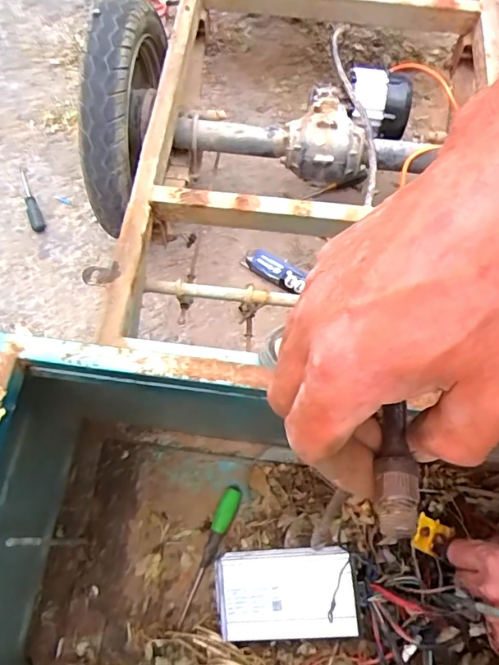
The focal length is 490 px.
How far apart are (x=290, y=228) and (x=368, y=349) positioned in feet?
2.082

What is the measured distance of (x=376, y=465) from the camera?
200mm

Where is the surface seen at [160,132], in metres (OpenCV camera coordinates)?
(-0.143, -0.321, 0.792)

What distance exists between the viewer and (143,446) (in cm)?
66.2

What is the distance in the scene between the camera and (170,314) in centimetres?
103.6

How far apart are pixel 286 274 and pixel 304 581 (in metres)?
0.639

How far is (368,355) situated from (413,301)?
21mm

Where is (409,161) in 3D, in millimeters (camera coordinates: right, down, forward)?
(300, -321, 924)

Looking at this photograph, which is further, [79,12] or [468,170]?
[79,12]

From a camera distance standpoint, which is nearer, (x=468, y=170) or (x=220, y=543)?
(x=468, y=170)

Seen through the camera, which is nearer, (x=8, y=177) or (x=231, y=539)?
(x=231, y=539)

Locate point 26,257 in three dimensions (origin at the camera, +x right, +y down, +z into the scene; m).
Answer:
(-0.482, -0.163, 1.066)

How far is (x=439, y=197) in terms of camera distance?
0.152 m

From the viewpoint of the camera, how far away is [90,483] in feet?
2.093

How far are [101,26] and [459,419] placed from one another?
2.699ft

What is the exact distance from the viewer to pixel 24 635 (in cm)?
54.6

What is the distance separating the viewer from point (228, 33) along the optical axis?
1.352 m

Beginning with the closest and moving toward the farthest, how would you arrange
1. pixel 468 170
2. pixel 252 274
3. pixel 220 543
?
pixel 468 170
pixel 220 543
pixel 252 274

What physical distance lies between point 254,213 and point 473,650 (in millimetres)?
631

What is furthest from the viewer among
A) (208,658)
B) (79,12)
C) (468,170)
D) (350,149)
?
(79,12)

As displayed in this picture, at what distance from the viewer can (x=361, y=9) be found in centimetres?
95.1

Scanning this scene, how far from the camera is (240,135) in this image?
92.8 centimetres

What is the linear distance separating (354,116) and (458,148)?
87.4cm
